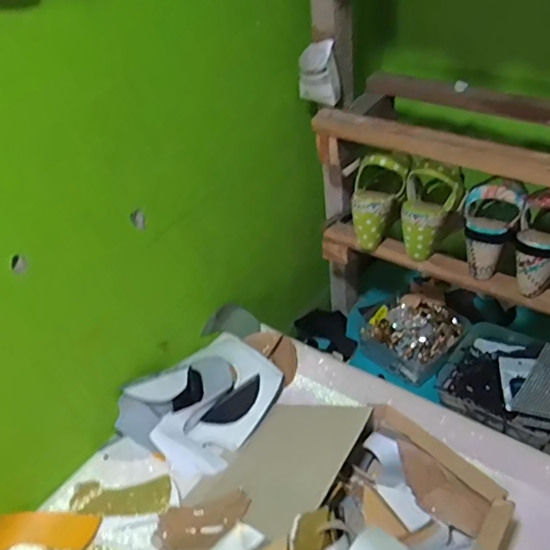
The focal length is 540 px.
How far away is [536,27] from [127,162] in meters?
0.813

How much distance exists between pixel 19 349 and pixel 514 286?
63.6 cm

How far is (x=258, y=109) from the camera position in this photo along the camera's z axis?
2.811ft

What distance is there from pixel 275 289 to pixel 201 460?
0.413 metres

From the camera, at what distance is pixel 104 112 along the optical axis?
633 millimetres

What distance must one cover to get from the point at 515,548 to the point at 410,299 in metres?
0.523

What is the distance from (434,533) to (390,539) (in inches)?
3.08

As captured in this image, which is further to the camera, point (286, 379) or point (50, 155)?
point (286, 379)

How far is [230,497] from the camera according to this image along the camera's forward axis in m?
0.639

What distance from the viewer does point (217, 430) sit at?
0.743 m

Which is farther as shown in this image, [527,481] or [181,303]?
[181,303]

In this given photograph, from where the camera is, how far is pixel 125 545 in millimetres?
648

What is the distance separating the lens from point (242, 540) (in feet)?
1.846

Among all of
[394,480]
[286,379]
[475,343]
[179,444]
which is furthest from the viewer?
[475,343]

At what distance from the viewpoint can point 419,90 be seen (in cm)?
87.8

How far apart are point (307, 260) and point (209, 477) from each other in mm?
490

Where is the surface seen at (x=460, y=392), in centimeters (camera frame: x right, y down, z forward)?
(30.4, 19.3, 85.3)

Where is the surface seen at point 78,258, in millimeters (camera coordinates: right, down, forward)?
(-218, -16, 636)

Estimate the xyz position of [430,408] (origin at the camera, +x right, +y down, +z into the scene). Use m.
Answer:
(0.217, 0.186, 0.726)

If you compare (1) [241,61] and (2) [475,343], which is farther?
(2) [475,343]

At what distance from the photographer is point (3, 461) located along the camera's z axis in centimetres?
67.3

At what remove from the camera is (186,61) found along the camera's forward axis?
2.371 ft

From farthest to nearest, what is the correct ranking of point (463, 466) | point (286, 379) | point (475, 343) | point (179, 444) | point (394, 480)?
point (475, 343) → point (286, 379) → point (179, 444) → point (394, 480) → point (463, 466)
